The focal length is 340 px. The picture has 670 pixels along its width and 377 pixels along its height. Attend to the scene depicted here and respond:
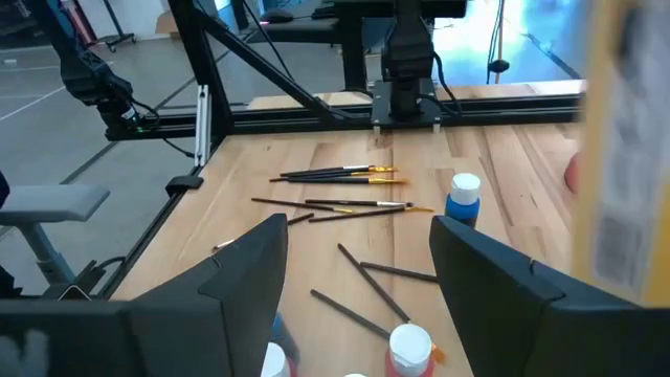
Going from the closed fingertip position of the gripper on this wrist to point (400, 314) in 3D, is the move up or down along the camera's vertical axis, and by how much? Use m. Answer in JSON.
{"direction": "down", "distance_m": 0.106}

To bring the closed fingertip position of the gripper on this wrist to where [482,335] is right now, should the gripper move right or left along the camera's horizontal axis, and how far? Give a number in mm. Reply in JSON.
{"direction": "right", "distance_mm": 24}

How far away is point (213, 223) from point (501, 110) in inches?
20.89

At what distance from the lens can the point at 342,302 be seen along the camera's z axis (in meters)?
0.360

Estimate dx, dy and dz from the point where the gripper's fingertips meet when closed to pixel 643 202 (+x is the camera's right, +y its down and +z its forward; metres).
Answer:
(0.102, -0.014, 0.013)

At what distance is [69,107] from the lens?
10.478ft

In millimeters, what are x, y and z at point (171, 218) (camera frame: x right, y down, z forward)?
(-239, 42, 502)

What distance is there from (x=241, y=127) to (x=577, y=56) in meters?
3.322

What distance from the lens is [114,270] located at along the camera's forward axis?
1.406 ft

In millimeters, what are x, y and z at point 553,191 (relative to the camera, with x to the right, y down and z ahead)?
(298, 2, 455)

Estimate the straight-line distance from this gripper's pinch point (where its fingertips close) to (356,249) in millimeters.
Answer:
311

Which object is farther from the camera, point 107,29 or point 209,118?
point 107,29

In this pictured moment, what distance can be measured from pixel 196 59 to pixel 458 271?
62.8 centimetres

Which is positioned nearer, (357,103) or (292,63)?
(357,103)

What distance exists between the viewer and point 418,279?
0.372 meters

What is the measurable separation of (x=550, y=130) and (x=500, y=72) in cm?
65.7

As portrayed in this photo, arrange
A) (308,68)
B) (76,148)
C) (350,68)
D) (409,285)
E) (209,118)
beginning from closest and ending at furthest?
(409,285)
(209,118)
(350,68)
(76,148)
(308,68)

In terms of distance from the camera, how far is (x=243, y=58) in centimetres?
59.1

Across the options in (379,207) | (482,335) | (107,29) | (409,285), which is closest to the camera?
(482,335)

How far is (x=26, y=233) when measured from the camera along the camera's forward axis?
0.735m

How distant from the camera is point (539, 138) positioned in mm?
556

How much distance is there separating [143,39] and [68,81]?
492.7 cm

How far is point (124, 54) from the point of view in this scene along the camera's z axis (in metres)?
4.435

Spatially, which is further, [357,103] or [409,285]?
[357,103]

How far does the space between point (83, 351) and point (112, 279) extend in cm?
46.2

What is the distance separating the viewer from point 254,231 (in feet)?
0.295

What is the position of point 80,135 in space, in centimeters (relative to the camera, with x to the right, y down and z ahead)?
(-200.8, -43.1, 267.7)
